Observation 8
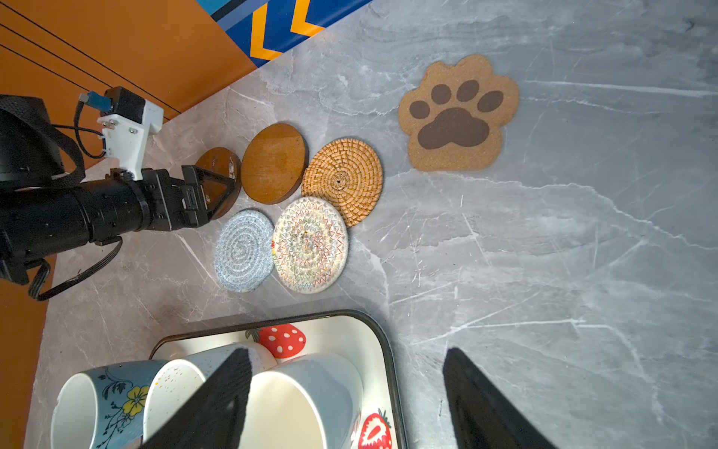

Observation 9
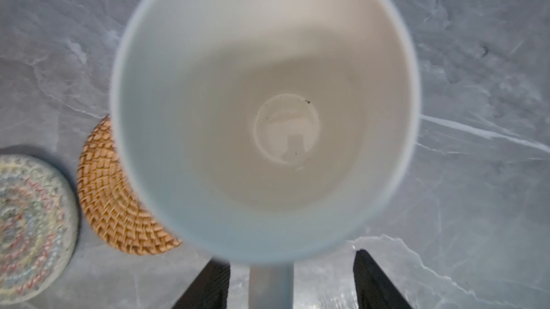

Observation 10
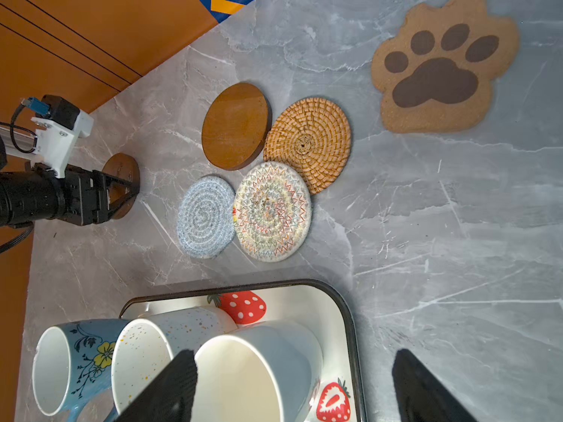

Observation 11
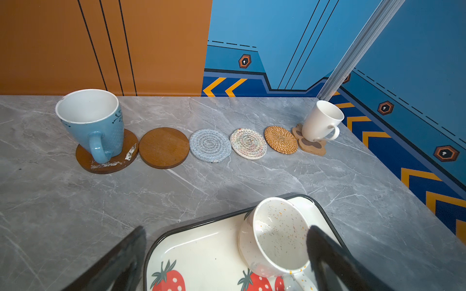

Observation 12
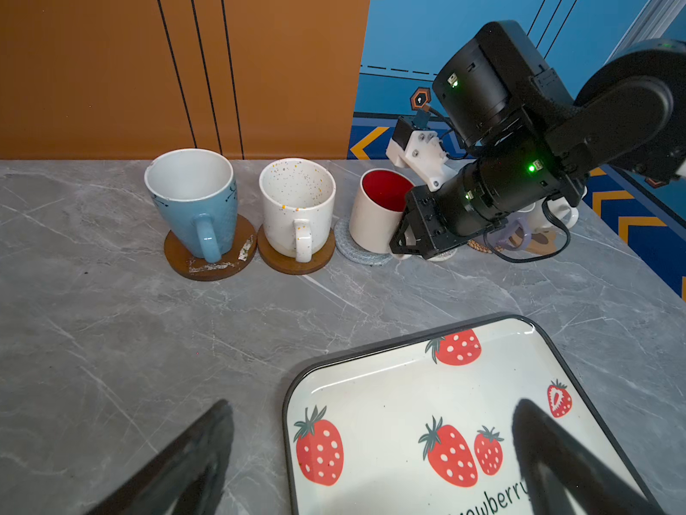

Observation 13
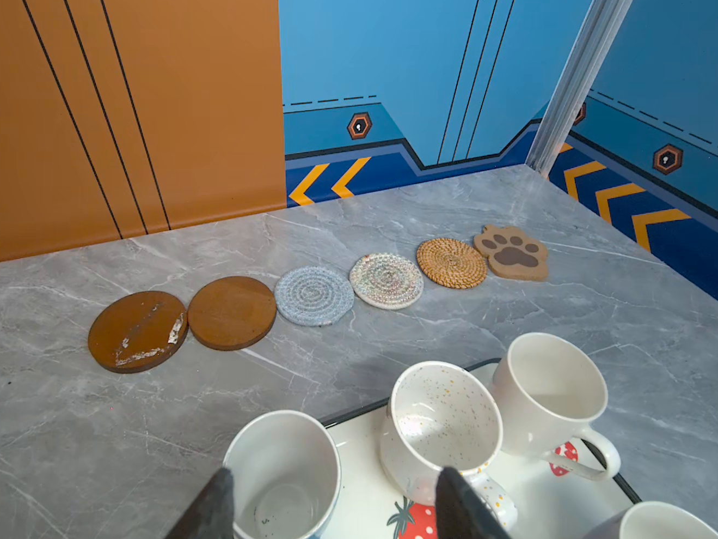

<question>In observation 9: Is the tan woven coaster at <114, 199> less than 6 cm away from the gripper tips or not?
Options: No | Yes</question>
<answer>No</answer>
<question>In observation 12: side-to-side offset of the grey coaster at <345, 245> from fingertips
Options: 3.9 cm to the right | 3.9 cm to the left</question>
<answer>3.9 cm to the left</answer>
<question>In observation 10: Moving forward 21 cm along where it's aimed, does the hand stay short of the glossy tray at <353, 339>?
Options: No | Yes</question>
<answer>No</answer>
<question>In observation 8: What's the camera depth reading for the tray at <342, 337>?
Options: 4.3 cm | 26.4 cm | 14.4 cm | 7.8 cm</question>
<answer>26.4 cm</answer>
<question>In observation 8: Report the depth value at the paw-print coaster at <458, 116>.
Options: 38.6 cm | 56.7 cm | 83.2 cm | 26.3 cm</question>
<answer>26.3 cm</answer>
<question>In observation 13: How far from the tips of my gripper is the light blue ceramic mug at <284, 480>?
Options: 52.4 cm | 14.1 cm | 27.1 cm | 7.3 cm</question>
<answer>27.1 cm</answer>
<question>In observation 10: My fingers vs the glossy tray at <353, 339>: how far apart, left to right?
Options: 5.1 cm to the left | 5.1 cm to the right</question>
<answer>5.1 cm to the right</answer>
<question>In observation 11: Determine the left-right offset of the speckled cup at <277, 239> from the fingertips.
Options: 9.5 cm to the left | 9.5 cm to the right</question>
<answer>9.5 cm to the right</answer>
